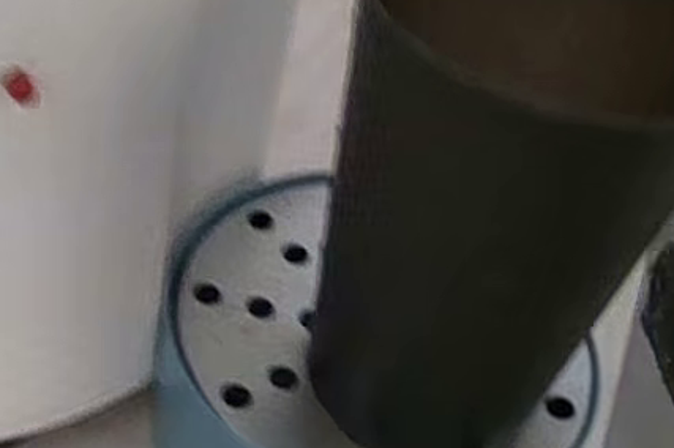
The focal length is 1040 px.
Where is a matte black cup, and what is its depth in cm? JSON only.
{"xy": [557, 57], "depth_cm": 22.6}
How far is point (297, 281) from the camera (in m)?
0.298
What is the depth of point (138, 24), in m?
0.204
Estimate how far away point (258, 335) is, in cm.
28.3
